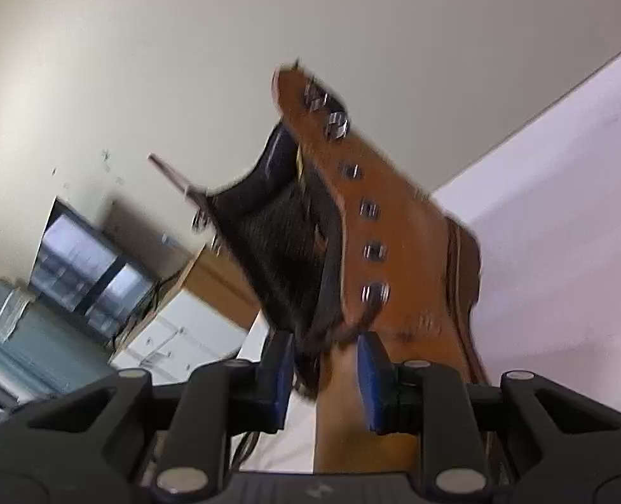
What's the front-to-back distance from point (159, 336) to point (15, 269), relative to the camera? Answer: Close to 0.71 m.
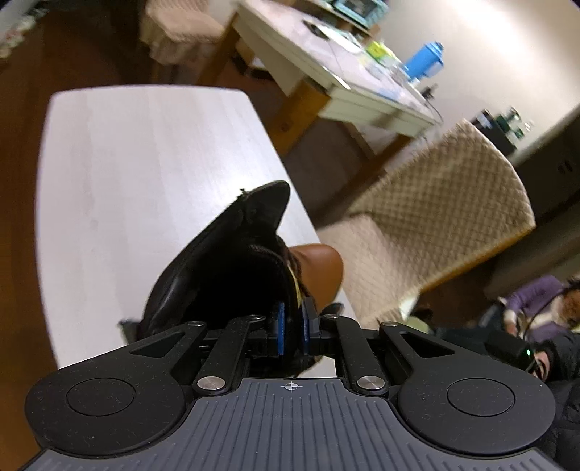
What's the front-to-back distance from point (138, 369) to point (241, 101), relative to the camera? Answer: Close to 0.44 m.
